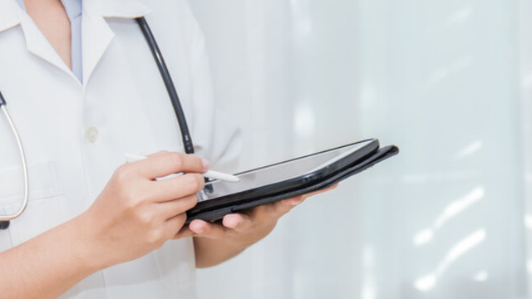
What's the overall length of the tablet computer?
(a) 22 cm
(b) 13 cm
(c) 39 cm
(a) 22 cm
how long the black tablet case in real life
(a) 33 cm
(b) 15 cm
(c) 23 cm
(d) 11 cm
(c) 23 cm
